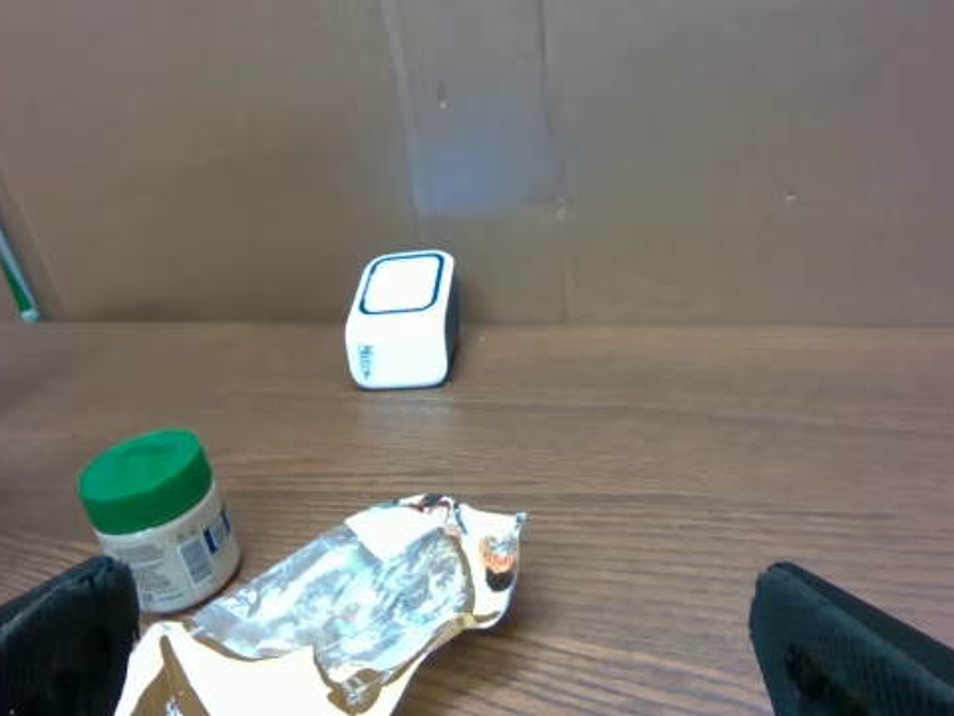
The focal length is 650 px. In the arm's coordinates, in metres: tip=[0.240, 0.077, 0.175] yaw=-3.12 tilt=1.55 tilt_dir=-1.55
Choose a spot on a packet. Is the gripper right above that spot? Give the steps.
Packet: at (305, 645)
Spot straight below the gripper: below the picture
Offset right in the picture ≈ -0.088 m
Offset up in the picture ≈ 0.132 m
Picture right, in the arm's axes = (cos(yaw), sin(yaw)) = (cos(-3.12), sin(-3.12)) = (-1.000, -0.022)
Picture up, in the arm's axes = (-sin(yaw), cos(yaw)) = (0.022, -1.000)
Move = offset right · picture right + offset up · picture up = -0.088 · (-1.000, -0.022) + 0.132 · (0.022, -1.000) = (0.091, -0.130) m
Goal = tip + move = (0.240, 0.077) + (0.091, -0.130) = (0.331, -0.053) m
Distance to move = √(0.091² + (-0.130)²) = 0.159 m
Lined up (within 0.02 m)? 0.159 ≥ 0.02, so no
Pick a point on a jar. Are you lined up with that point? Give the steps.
Jar: at (146, 486)
Spot straight below the gripper: below the picture
Offset right in the picture ≈ -0.173 m
Offset up in the picture ≈ 0.197 m
Picture right, in the arm's axes = (cos(yaw), sin(yaw)) = (cos(-3.12), sin(-3.12)) = (-1.000, -0.022)
Picture up, in the arm's axes = (-sin(yaw), cos(yaw)) = (0.022, -1.000)
Move = offset right · picture right + offset up · picture up = -0.173 · (-1.000, -0.022) + 0.197 · (0.022, -1.000) = (0.177, -0.193) m
Goal = tip + move = (0.240, 0.077) + (0.177, -0.193) = (0.417, -0.116) m
Distance to move = √(0.177² + (-0.193)²) = 0.262 m
Lined up (within 0.02 m)? 0.262 ≥ 0.02, so no
